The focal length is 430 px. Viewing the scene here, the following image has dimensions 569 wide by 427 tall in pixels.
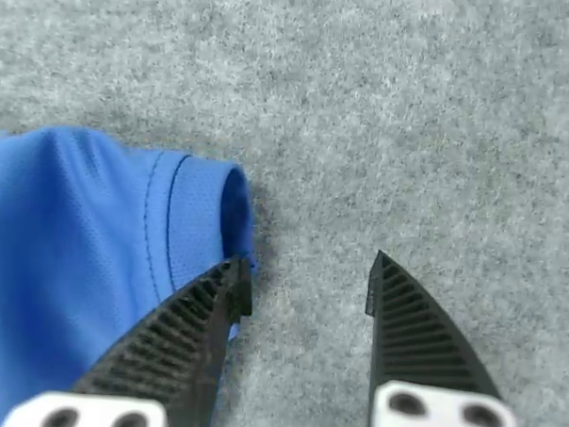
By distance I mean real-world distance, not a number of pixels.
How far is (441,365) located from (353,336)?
0.260 ft

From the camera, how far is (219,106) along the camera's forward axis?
15.6 centimetres

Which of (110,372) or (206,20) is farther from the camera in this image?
(206,20)

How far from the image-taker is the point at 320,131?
15.8cm

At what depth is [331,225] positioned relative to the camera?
0.162 meters

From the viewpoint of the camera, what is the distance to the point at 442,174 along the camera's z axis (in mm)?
161

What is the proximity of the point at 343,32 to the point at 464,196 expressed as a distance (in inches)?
2.97

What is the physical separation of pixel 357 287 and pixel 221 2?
0.380ft

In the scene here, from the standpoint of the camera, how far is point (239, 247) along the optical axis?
146 millimetres

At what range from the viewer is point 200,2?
152 mm

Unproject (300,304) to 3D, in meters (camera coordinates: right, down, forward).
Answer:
(0.006, 0.035, 0.165)

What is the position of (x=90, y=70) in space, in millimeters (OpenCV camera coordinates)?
(-70, -52, 153)

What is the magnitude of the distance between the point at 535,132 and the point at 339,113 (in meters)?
0.073

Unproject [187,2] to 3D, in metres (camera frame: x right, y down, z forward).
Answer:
(-0.034, -0.075, 0.152)

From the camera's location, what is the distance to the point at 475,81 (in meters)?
0.158

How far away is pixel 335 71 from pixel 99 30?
8.6cm

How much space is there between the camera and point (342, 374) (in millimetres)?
168

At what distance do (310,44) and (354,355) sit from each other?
11.8 cm

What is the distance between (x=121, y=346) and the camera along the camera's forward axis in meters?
0.093

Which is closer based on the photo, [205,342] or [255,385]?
[205,342]

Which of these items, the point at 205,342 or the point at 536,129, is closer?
the point at 205,342
